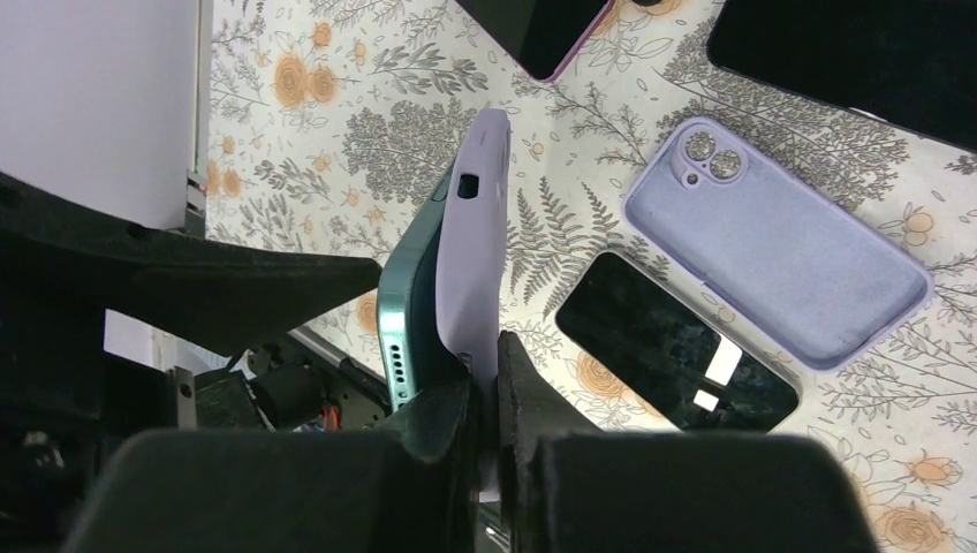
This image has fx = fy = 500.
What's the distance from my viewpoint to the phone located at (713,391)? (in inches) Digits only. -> 12.0
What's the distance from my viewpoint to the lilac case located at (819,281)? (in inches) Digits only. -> 10.5
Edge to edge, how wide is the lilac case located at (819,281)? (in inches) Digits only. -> 3.0
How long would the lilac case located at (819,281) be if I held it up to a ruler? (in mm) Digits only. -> 152
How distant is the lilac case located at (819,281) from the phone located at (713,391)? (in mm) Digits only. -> 87
